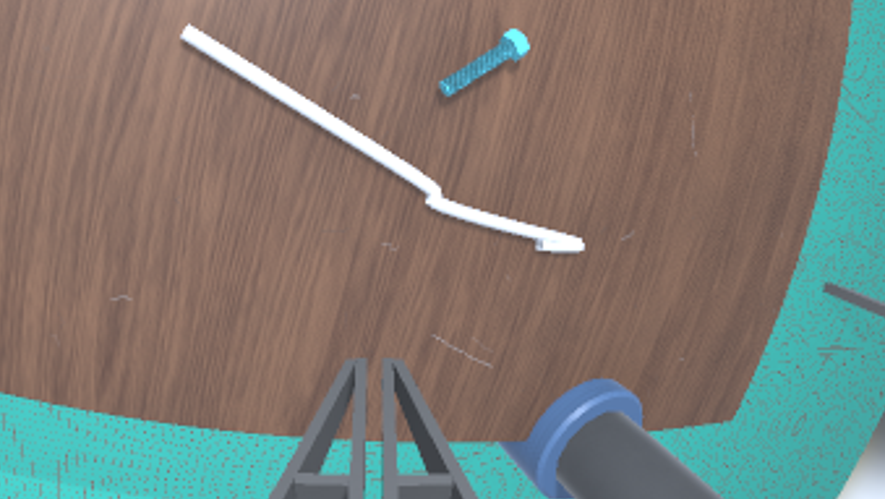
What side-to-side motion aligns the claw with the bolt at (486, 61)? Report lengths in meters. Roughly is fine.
0.05 right

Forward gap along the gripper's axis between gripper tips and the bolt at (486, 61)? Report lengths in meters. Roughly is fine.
0.18

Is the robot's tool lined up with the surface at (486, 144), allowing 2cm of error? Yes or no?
no

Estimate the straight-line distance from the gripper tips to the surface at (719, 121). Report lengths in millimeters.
335

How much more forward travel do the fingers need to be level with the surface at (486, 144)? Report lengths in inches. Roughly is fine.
7

